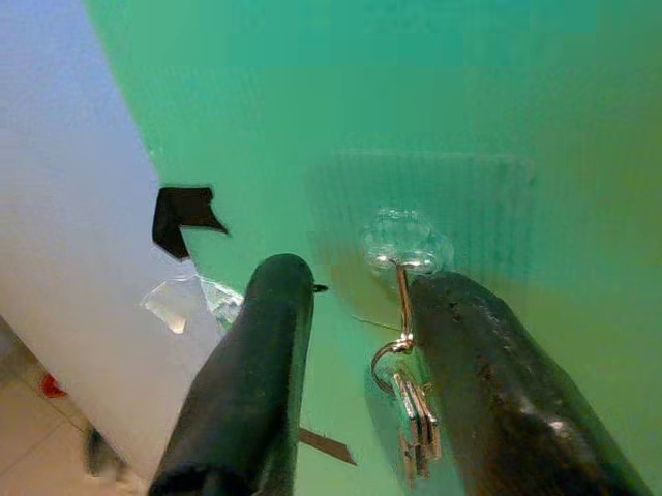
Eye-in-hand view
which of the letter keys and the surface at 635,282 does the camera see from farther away Not in frame.
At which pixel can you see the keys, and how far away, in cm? 414,409, 12.3 centimetres
